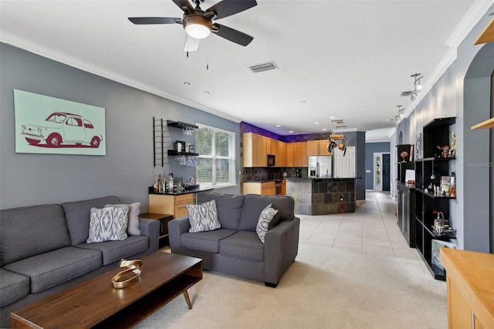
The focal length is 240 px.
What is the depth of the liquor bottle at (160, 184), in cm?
437.1
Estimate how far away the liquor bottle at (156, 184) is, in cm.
433.6
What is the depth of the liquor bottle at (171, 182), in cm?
445.1
